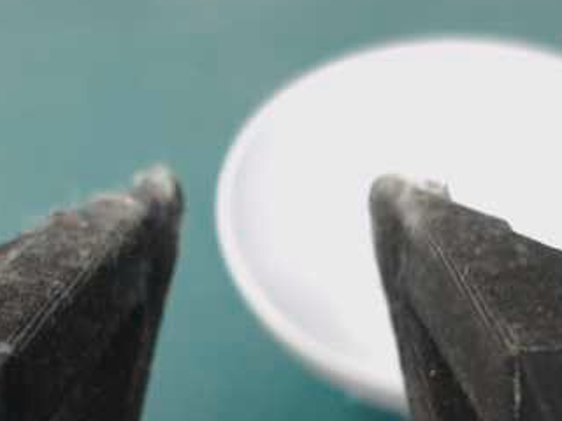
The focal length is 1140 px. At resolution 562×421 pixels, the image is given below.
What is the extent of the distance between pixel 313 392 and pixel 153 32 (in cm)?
22.4

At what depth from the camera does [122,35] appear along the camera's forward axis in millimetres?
545

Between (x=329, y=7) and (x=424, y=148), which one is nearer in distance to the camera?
(x=424, y=148)

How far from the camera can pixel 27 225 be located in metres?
0.458

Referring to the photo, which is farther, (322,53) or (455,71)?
(322,53)

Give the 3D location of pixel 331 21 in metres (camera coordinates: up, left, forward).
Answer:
(0.091, -0.024, 0.545)

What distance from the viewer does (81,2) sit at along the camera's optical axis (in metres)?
0.567

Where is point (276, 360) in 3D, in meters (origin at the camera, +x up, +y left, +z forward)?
(-0.053, 0.002, 0.404)

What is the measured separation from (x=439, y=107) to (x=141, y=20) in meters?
0.188

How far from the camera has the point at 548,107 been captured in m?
0.415

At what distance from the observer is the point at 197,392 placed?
397 mm

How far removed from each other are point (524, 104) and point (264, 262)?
0.122 metres

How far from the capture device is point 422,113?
0.428 m

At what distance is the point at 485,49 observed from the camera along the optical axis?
1.362 ft

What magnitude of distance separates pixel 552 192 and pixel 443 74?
0.195 ft

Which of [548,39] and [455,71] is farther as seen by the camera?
[548,39]

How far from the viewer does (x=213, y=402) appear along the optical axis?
1.290ft

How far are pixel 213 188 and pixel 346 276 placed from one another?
3.36 inches

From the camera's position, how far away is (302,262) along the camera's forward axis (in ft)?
1.303

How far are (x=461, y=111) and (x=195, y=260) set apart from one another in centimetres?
11.6

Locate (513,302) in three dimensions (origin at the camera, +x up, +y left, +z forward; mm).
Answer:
(-8, -21, 101)
